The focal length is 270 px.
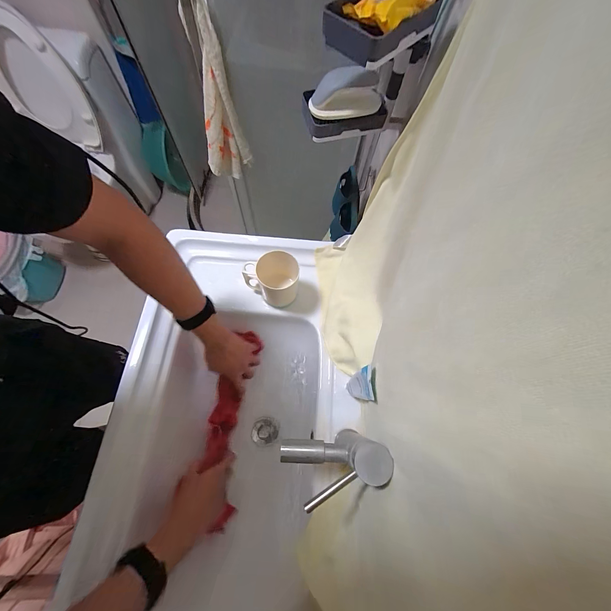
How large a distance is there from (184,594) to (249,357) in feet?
1.202

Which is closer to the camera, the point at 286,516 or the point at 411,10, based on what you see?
the point at 411,10

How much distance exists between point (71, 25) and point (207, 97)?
42.47 inches

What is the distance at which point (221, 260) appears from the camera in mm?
601

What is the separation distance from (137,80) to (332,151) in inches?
38.62

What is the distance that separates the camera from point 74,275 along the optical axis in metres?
1.308

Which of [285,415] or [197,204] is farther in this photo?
[197,204]

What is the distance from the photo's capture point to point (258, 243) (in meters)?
0.596

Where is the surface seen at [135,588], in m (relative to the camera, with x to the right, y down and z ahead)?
(-0.190, 0.315, 0.302)

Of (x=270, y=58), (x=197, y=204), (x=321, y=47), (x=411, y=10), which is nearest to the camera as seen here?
(x=411, y=10)

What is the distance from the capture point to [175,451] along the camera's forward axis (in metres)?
0.543

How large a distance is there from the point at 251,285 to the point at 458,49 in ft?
1.473

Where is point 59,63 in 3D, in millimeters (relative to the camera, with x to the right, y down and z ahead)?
(-901, -891, 982)

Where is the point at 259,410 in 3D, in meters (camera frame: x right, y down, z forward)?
(-0.106, 0.240, 0.616)

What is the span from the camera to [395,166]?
0.412m

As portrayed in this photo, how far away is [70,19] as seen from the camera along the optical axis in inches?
41.21

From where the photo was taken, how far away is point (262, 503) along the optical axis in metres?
0.520

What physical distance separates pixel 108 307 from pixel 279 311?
122.8cm

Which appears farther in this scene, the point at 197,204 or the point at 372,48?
the point at 197,204

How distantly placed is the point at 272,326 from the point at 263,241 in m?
0.193

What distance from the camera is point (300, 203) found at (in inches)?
41.44

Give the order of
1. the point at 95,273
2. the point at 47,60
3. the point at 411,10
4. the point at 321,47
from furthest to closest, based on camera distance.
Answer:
the point at 95,273 > the point at 47,60 > the point at 321,47 > the point at 411,10

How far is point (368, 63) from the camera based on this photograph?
0.986 feet
